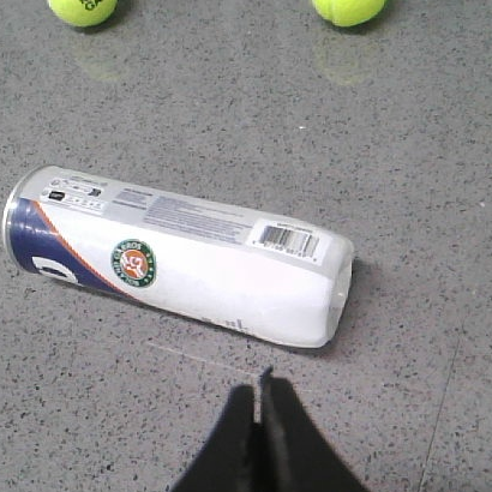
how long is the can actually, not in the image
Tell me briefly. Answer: Looks like 21.3 centimeters.
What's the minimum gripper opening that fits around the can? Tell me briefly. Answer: Around 6.8 centimeters across.
